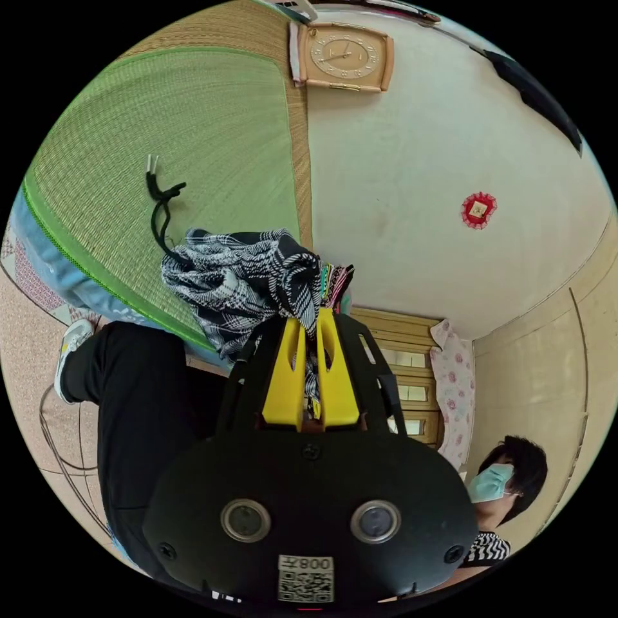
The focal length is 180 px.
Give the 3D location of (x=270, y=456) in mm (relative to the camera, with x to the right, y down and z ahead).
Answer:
(-13, 44, 45)

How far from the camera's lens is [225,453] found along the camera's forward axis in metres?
0.04

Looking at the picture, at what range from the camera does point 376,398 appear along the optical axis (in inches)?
2.65

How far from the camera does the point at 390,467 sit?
0.134ft

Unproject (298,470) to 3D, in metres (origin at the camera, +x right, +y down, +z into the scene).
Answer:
(-0.004, 0.046, 0.042)

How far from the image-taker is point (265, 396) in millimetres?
68

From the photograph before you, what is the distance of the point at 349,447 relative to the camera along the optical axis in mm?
47

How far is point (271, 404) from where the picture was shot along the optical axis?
6.6 cm

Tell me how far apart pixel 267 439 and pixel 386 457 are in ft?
0.13

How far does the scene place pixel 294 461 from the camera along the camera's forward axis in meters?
0.04

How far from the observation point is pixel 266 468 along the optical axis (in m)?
0.04

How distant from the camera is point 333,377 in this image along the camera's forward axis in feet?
0.25

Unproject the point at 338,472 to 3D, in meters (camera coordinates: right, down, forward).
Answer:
(0.008, 0.047, 0.041)
